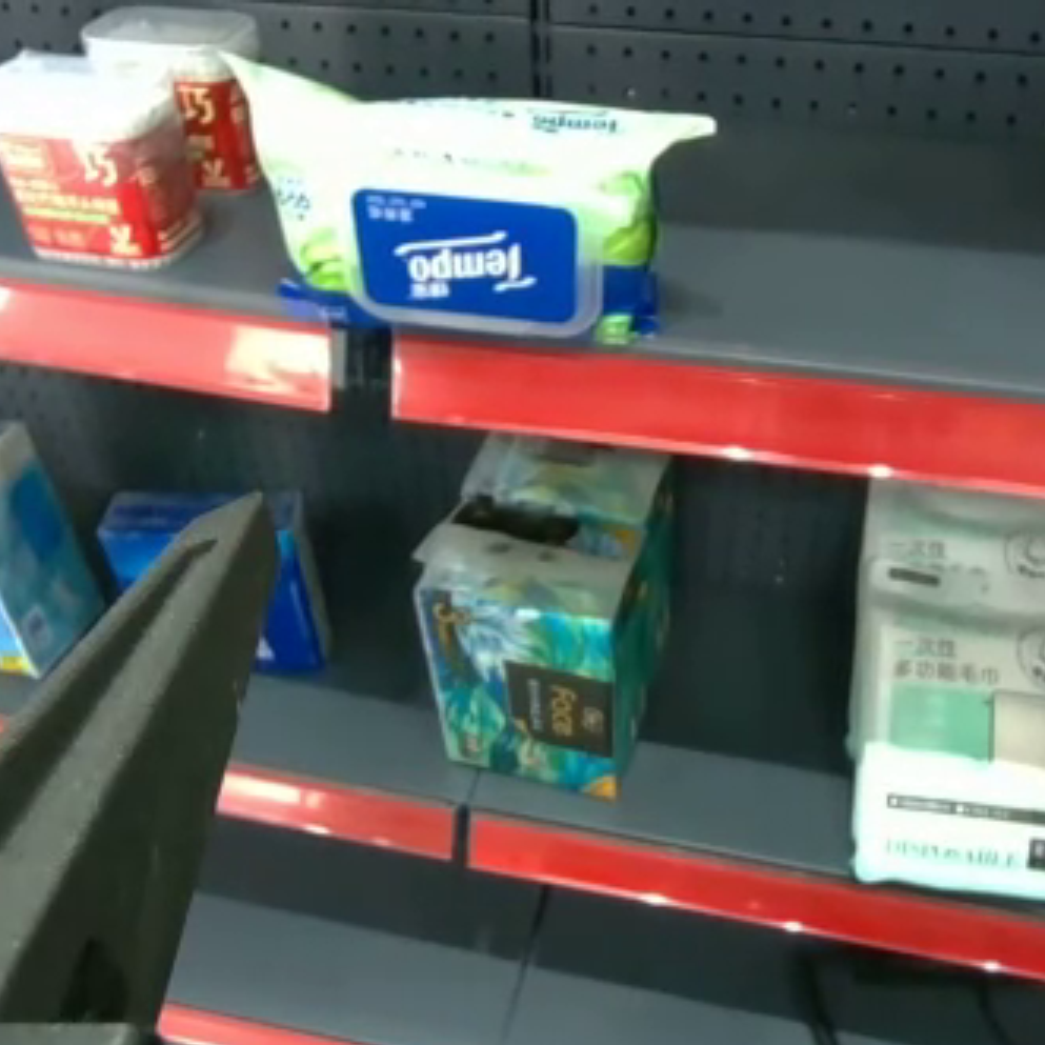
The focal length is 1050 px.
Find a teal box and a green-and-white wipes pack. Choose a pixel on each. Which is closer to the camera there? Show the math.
Teal box: pixel (544, 595), depth: about 63.9 cm
Green-and-white wipes pack: pixel (465, 203), depth: about 42.3 cm
Compare the depths: 42.3 < 63.9
Answer: green-and-white wipes pack
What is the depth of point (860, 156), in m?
0.63
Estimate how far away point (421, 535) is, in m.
0.94
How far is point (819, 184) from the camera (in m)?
0.61
